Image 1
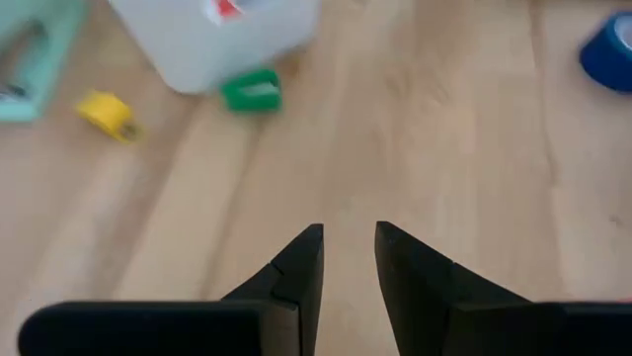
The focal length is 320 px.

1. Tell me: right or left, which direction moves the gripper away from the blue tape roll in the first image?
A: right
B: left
B
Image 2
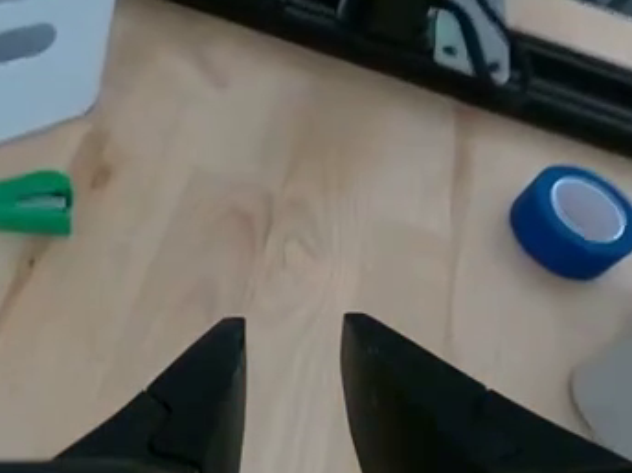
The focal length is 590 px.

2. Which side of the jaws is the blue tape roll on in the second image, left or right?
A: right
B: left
A
